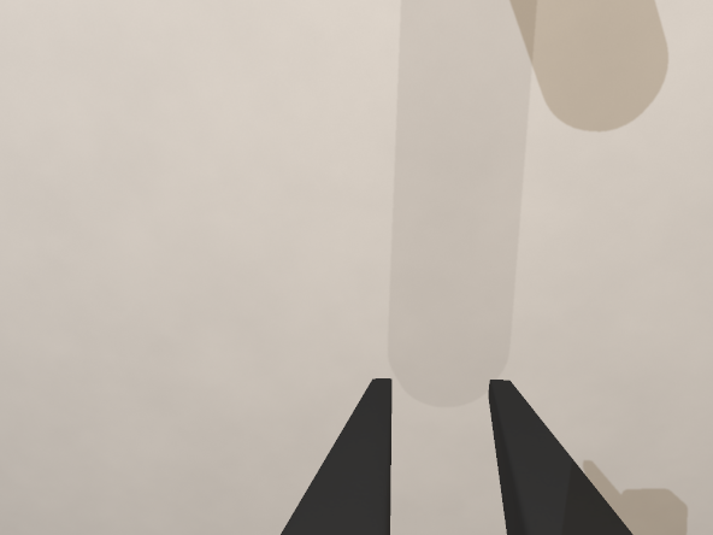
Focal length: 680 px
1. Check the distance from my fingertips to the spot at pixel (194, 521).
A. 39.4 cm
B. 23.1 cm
A
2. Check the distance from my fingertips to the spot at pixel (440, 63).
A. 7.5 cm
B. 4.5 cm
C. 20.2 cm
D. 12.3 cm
C
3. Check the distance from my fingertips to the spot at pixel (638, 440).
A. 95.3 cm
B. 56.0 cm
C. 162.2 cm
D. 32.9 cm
D
